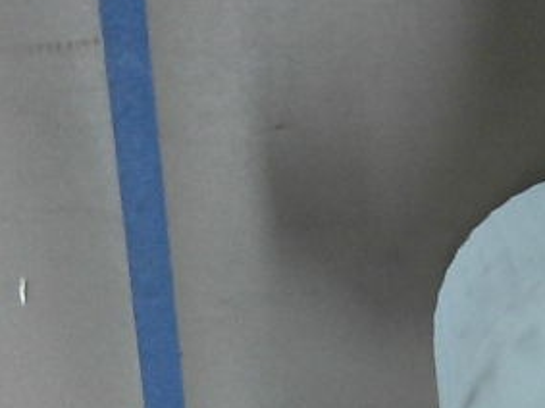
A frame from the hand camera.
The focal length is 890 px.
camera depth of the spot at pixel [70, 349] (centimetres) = 22.2
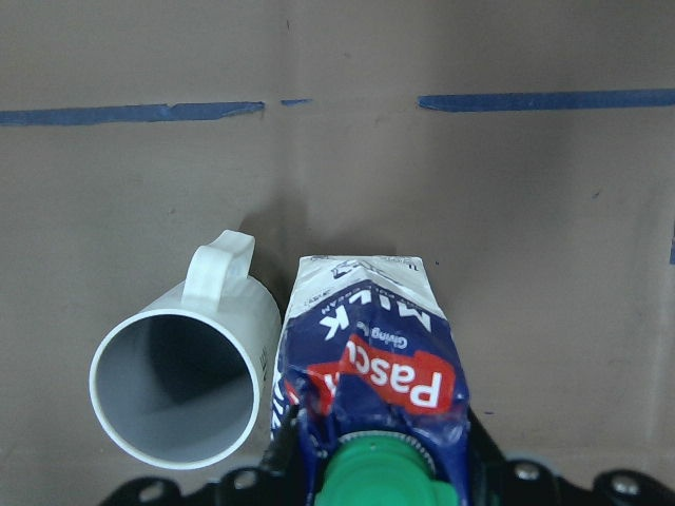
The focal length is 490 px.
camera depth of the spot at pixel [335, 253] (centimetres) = 31.6
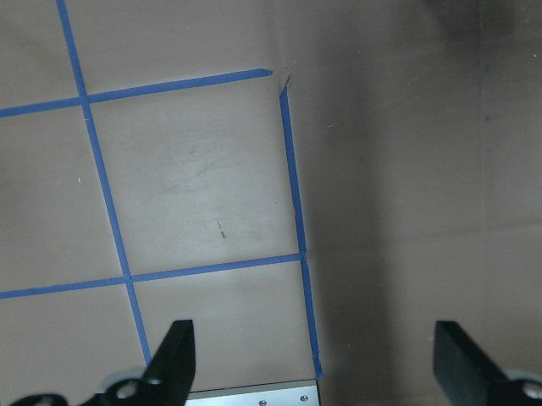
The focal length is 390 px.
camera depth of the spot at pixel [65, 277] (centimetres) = 53.5
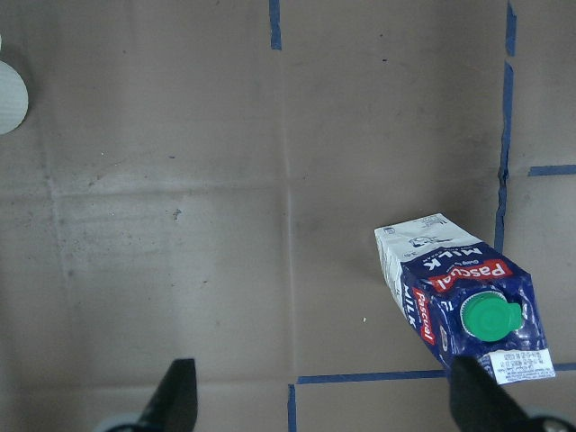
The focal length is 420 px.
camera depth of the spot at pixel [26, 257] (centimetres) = 46.4
